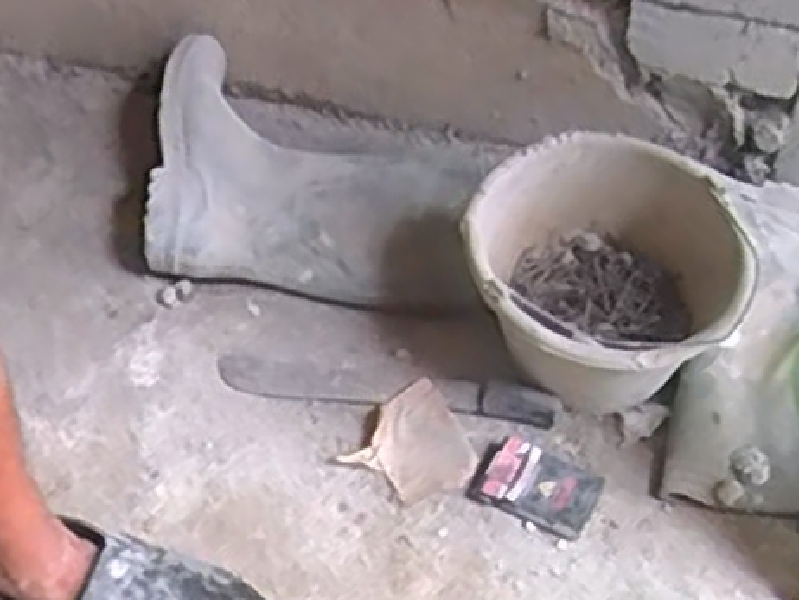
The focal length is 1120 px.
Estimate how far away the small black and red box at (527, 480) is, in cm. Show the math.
Opposite edges: (481, 459), (595, 508)
Physical size ≈ 11.0 cm
Apparent size = √((595 - 481)² + (508 - 459)²) = 124 px
Depth = focal length · physical size / apparent size = 1120 · 11.0 / 124 = 99.4 cm
